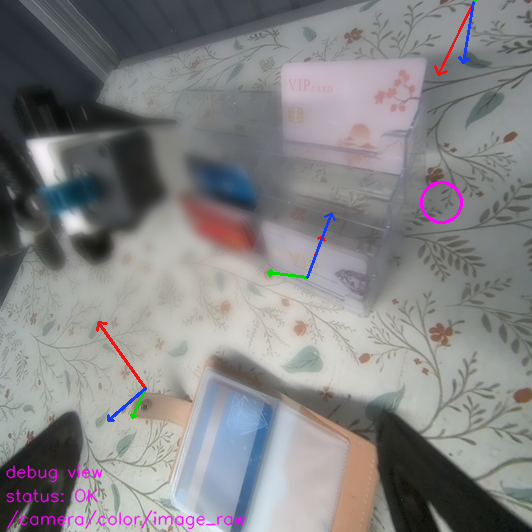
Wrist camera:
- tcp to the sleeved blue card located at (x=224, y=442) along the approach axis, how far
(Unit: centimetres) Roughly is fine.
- 8 centimeters.
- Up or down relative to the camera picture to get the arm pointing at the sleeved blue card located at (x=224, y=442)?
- Down.
